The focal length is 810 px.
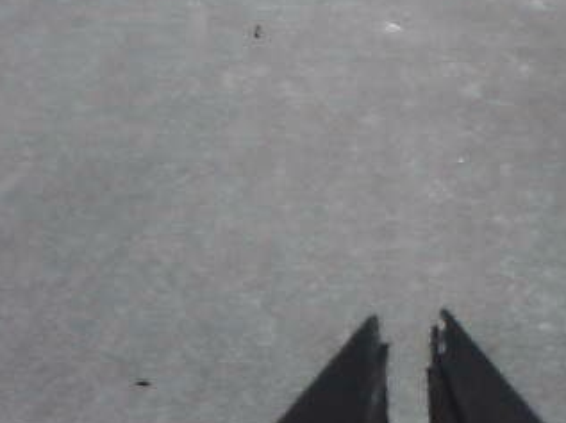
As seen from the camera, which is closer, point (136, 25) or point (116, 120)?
point (116, 120)

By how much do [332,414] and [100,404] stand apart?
176 mm

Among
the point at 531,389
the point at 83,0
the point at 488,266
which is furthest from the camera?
the point at 83,0

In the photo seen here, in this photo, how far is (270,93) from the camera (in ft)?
1.330

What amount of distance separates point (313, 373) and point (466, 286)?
0.067 m

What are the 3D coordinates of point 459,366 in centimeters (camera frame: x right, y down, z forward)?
(2.3, 2.1, 10.6)

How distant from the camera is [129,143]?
371mm

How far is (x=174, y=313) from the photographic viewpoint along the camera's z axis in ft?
0.943

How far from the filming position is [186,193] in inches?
13.40

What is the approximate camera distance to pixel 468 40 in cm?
45.1

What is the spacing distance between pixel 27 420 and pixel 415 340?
11.9cm

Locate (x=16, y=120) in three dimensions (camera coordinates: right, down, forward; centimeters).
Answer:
(-11.8, -4.2, 38.8)

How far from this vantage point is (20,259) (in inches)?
12.28

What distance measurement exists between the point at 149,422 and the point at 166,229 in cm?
9.0

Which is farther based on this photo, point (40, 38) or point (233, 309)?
point (40, 38)

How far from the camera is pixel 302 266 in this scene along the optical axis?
0.304 metres

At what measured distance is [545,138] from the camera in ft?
1.210

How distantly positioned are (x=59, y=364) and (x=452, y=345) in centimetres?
18.4

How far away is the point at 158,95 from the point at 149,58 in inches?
1.63

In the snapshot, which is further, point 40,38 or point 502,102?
point 40,38

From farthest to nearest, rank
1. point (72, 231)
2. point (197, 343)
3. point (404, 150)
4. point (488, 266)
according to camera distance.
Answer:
point (404, 150), point (72, 231), point (488, 266), point (197, 343)

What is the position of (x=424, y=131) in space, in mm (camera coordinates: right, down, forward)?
(66, -38, 375)

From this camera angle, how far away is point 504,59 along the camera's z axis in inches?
17.01
